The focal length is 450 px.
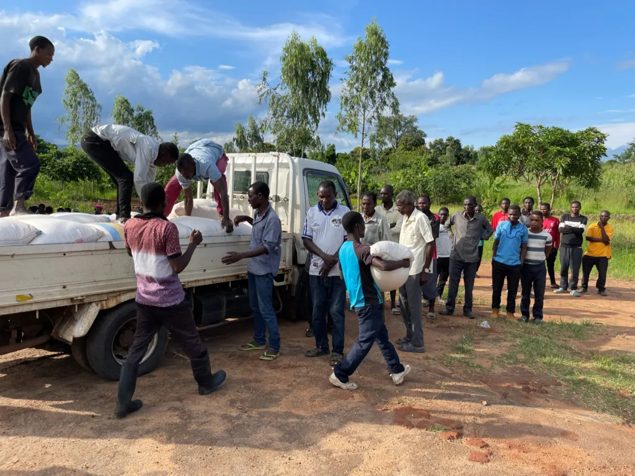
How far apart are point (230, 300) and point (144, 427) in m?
1.82

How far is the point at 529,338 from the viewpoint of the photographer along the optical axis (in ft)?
18.4

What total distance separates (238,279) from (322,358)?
1.24 m

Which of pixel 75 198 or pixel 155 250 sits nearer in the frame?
pixel 155 250

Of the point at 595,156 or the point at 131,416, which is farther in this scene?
the point at 595,156

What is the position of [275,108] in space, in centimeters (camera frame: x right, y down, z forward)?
(-170, -517, 1783)

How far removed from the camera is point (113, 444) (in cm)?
294

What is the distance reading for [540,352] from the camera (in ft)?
16.5

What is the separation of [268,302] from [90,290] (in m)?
1.64

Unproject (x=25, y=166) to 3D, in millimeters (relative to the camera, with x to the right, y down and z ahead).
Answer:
(-2542, -624, 3887)

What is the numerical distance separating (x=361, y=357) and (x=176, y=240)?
5.83 ft

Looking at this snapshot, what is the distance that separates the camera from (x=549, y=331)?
604 cm

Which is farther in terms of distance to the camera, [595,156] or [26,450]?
[595,156]

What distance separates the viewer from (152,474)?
2631mm

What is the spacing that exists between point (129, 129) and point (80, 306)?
174 centimetres

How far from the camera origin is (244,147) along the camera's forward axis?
25844mm

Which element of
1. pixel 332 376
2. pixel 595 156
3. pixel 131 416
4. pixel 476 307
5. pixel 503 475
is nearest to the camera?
pixel 503 475

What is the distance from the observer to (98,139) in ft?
14.1

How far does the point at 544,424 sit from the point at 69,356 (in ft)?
14.5

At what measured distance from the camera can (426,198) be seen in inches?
252

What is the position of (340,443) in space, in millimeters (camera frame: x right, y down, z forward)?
(158, 1393, 3023)

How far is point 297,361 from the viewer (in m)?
4.56

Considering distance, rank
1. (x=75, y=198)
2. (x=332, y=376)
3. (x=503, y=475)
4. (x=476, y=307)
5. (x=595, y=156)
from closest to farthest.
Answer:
(x=503, y=475) < (x=332, y=376) < (x=476, y=307) < (x=595, y=156) < (x=75, y=198)
